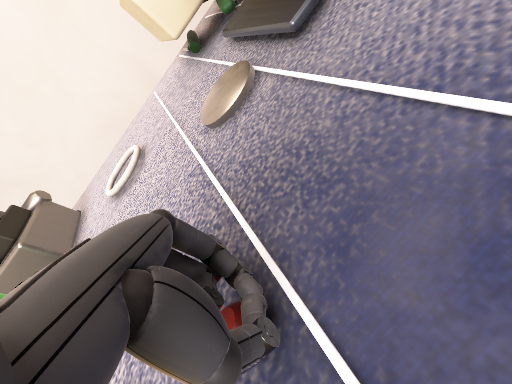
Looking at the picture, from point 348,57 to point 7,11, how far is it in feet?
5.345

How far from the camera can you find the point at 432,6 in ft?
0.504

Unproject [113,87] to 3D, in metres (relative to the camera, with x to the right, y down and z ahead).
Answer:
(-0.781, -0.573, 1.391)

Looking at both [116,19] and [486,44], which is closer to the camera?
[486,44]

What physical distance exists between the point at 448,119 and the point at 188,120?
33.8 centimetres

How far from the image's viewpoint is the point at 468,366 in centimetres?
7.9

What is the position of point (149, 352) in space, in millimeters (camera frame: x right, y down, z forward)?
(-29, 44, 70)

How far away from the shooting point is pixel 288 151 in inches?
7.35

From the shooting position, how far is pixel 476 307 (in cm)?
8.3

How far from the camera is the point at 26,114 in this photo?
4.237 ft

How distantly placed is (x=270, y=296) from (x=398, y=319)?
0.065 meters

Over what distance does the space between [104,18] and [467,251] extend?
5.471ft

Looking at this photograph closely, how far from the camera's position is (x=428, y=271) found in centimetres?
9.7

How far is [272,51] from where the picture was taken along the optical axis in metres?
0.286

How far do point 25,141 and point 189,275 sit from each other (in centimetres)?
171.7

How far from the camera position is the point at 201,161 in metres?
0.278

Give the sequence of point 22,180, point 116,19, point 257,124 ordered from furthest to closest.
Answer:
point 22,180
point 116,19
point 257,124

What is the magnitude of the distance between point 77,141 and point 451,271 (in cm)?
175.3

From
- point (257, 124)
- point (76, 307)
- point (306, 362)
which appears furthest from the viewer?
point (257, 124)

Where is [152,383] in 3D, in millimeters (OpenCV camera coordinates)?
(-72, 133, 176)

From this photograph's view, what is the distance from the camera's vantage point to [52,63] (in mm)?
1245

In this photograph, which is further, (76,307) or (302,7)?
(302,7)

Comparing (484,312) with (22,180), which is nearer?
(484,312)
